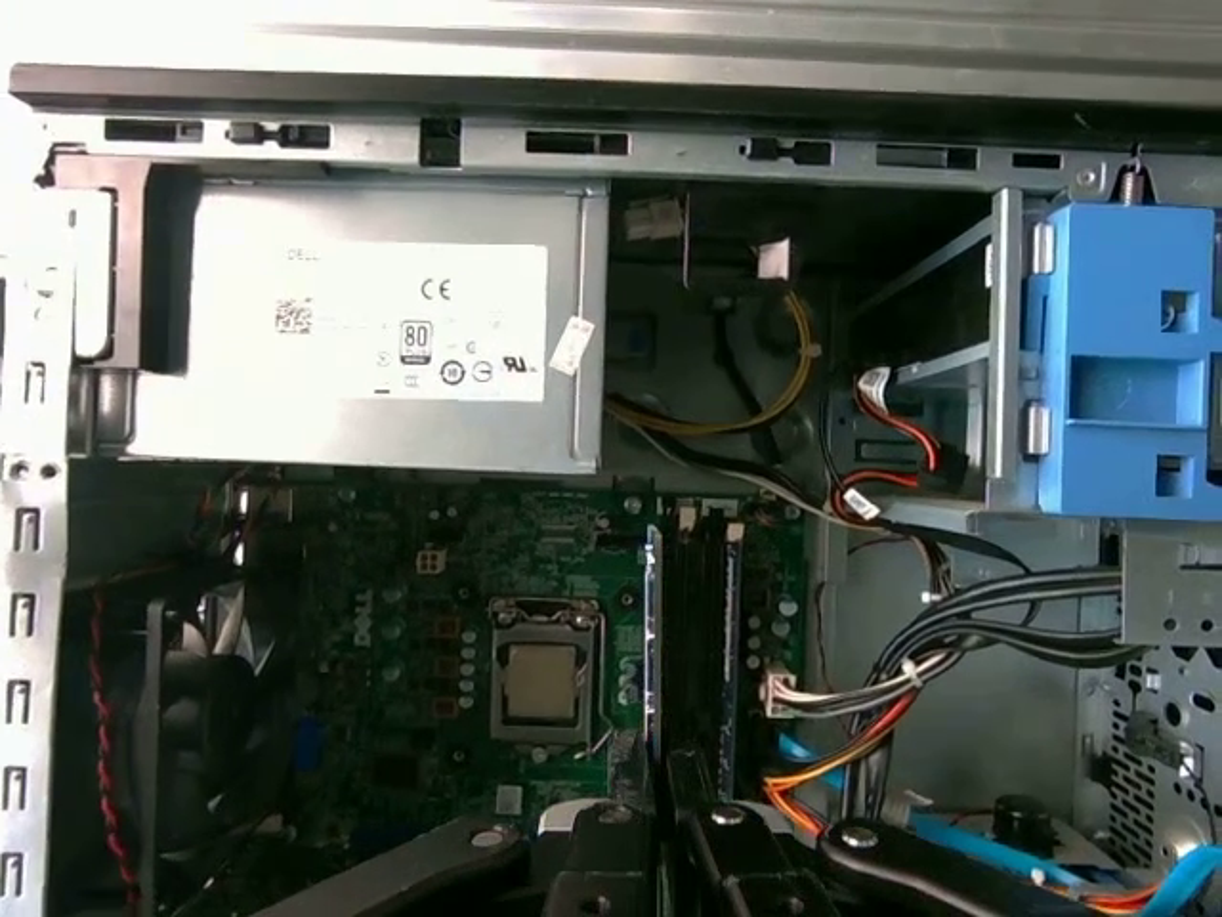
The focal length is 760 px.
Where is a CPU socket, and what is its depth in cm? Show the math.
Position in the image: (545, 639)
Opposite edges: (546, 598), (546, 744)
Span in the image = 744 - 598 = 146 px
True span ≈ 6.6 cm
Depth = focal length * true span / span in the image = 760 * 6.6 / 146 = 34.4 cm
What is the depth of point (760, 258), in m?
0.21
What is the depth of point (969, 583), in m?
0.30
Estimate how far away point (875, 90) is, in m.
0.19
